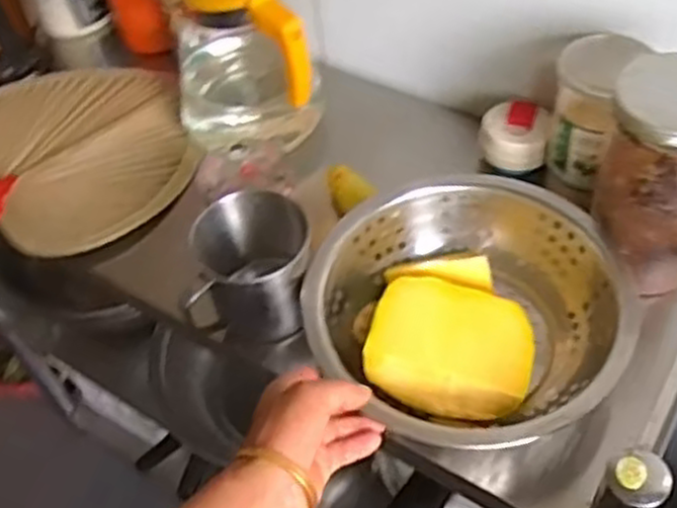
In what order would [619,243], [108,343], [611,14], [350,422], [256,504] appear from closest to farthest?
1. [256,504]
2. [350,422]
3. [619,243]
4. [611,14]
5. [108,343]

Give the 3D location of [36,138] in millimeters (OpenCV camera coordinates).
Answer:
(-348, -134, 907)

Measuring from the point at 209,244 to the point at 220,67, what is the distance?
0.26 meters

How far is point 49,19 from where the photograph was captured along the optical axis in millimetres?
1029

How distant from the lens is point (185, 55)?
83.5 centimetres

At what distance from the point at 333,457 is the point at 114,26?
28.90 inches

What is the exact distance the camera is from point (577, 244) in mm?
684

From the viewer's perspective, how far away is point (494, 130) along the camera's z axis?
31.24 inches

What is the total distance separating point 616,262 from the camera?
657 mm

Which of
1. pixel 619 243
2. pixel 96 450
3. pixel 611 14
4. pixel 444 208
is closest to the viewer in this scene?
pixel 619 243

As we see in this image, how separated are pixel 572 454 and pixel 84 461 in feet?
3.75

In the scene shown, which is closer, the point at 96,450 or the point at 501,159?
the point at 501,159

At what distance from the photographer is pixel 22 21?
1003mm

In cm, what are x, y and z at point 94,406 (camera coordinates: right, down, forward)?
(-45.9, 28.7, 147.7)

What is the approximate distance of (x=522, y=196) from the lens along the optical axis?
705mm

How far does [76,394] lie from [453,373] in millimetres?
1096

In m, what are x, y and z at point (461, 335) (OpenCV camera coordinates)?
(0.098, 0.065, 0.613)

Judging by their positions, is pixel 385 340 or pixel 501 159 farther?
pixel 501 159

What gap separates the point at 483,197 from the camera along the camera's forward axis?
0.72m

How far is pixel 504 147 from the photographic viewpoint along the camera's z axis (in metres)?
0.78

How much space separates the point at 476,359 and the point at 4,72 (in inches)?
27.88

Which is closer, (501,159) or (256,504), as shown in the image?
(256,504)

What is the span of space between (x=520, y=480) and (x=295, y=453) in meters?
0.27
